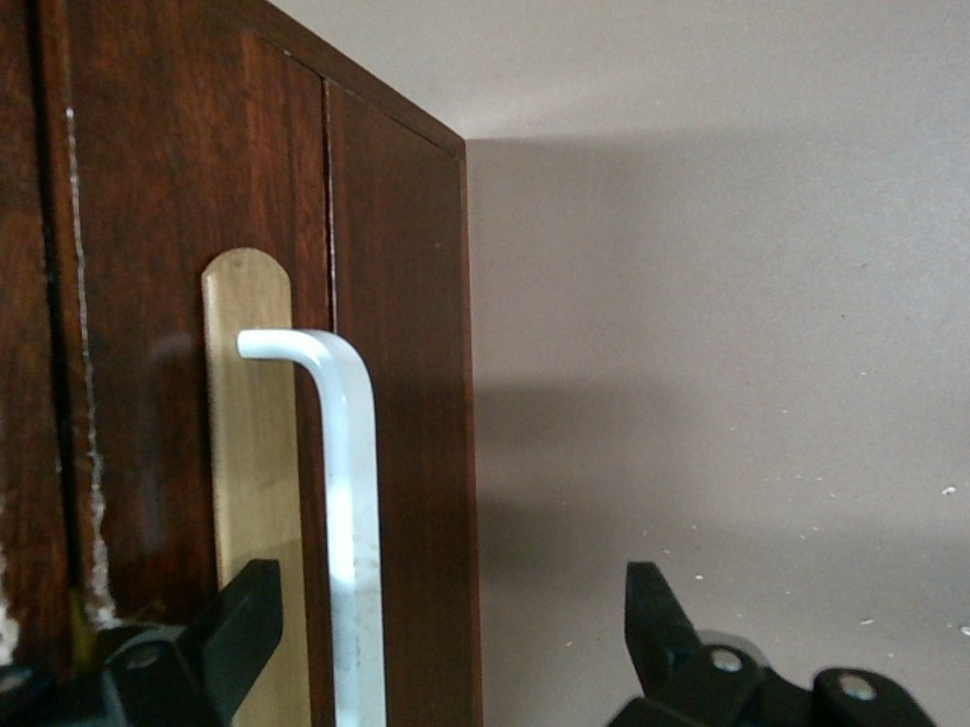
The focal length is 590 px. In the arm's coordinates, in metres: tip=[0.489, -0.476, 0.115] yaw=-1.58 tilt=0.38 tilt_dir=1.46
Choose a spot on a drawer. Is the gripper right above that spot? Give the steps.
Drawer: at (184, 302)
Going straight down, the gripper lands at: (566, 487)
Gap right in the image ≈ -0.048 m
Gap up in the image ≈ 0.082 m
Image right, in the arm's axes = (cos(yaw), sin(yaw)) = (cos(-1.58), sin(-1.58)) = (-0.009, -1.000)
Image up, in the arm's axes = (-sin(yaw), cos(yaw)) = (1.000, -0.009)
Move = gap right × image right + gap up × image up = -0.048 × (-0.009, -1.000) + 0.082 × (1.000, -0.009) = (0.082, 0.047) m
Target = tip + move = (0.489, -0.476) + (0.082, 0.047) = (0.571, -0.429) m
Length of the move = √(0.082² + 0.047²) = 0.095 m
Lined up (within 0.02 m)? 0.095 ≥ 0.02, so no
